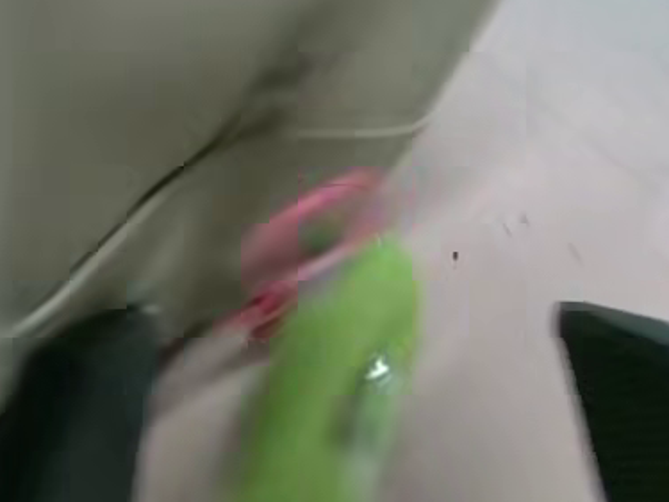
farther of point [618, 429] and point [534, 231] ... point [534, 231]
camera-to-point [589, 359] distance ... 9.6 cm
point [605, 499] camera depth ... 9.0 cm
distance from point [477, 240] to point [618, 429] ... 14.3 cm
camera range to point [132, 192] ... 8.2 cm
